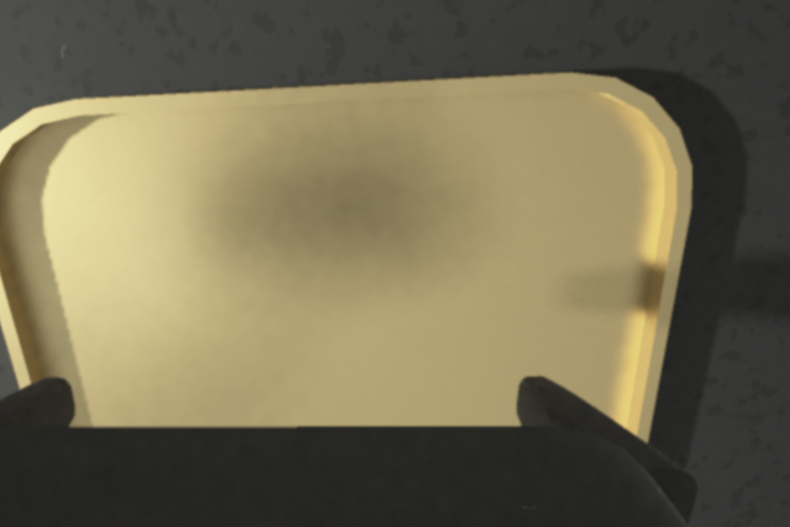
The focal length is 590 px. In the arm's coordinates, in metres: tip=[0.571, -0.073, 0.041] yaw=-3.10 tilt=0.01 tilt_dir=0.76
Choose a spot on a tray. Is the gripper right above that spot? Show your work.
Tray: at (340, 251)
Where the gripper would land: (308, 293)
Offset right in the image ≈ 0.012 m
Offset up in the image ≈ 0.016 m
Image right, in the arm's axes = (cos(yaw), sin(yaw)) = (cos(-3.10), sin(-3.10)) = (-0.999, -0.042)
Image up, in the arm's axes = (-sin(yaw), cos(yaw)) = (0.042, -0.999)
Move = offset right · image right + offset up · image up = 0.012 · (-0.999, -0.042) + 0.016 · (0.042, -0.999) = (-0.011, -0.016) m
Goal = tip + move = (0.571, -0.073) + (-0.011, -0.016) = (0.560, -0.089) m
Distance to move = √((-0.011)² + (-0.016)²) = 0.019 m
Lined up (within 0.02 m)? 0.019 < 0.02, so yes
